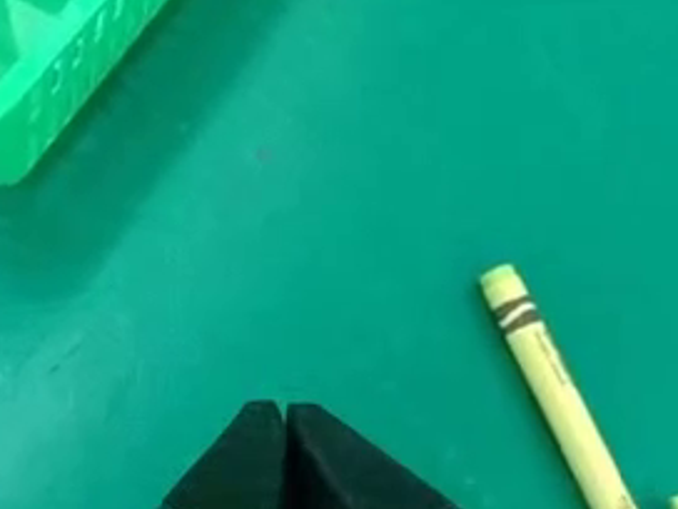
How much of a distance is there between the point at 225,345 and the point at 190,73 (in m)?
0.069

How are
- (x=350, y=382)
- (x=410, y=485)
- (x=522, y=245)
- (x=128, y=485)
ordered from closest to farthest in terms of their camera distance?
(x=410, y=485)
(x=128, y=485)
(x=350, y=382)
(x=522, y=245)

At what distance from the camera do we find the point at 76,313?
0.566 ft

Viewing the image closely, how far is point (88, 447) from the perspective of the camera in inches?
6.43

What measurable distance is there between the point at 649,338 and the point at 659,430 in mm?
22

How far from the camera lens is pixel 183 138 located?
7.62 inches

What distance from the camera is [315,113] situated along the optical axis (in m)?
0.206

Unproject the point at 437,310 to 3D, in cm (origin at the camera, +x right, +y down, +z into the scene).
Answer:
(2.2, 1.3, 19.6)

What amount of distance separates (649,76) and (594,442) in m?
0.106

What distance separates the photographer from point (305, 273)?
0.625 feet

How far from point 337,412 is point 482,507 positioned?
38mm

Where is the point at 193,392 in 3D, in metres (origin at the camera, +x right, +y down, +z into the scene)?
(-0.032, 0.030, 0.173)

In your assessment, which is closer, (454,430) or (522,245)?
(454,430)

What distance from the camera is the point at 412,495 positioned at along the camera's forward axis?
78 millimetres

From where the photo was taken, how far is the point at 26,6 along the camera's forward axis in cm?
19.0

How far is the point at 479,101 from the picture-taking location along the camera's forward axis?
8.65 inches

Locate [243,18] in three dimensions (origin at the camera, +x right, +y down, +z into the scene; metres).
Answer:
(-0.025, -0.060, 0.209)

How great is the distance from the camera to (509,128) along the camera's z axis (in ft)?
0.720

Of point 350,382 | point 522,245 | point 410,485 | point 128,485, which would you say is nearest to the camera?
point 410,485

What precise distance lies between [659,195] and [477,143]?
50 millimetres

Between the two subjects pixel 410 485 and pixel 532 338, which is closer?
pixel 410 485

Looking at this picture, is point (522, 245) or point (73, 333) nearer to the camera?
point (73, 333)

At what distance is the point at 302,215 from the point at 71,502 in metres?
0.084
